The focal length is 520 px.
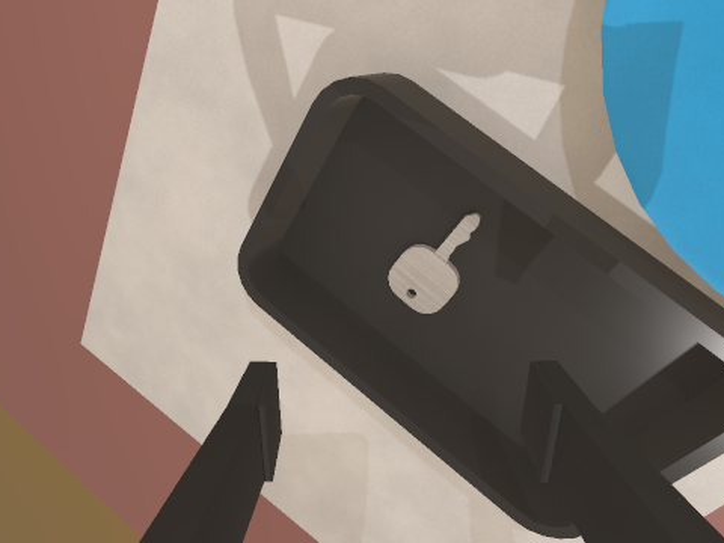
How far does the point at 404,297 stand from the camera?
0.656ft

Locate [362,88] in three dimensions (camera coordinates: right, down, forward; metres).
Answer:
(0.000, -0.054, 0.155)

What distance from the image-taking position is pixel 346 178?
195mm

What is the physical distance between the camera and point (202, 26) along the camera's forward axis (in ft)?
0.655

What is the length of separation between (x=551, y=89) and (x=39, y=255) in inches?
11.12

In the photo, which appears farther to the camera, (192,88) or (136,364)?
(136,364)

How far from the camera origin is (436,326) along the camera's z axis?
0.664 ft

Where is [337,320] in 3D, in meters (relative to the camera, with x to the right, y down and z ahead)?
(-0.010, 0.020, 0.214)

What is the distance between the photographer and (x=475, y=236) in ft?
0.600

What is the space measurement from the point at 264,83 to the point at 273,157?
2.8cm

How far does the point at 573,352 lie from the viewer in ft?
0.604

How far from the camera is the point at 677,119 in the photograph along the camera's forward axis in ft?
0.449

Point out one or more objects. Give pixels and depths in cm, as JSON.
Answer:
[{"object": "key", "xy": [430, 270], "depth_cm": 19.1}, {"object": "tray", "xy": [500, 303], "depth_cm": 18.9}]

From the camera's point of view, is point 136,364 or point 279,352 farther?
point 136,364

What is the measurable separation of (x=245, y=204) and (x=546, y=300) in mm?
126

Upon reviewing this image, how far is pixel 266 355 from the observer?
0.250 metres

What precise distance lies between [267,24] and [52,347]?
253 mm

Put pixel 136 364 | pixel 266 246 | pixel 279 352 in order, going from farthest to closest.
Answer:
pixel 136 364 → pixel 279 352 → pixel 266 246
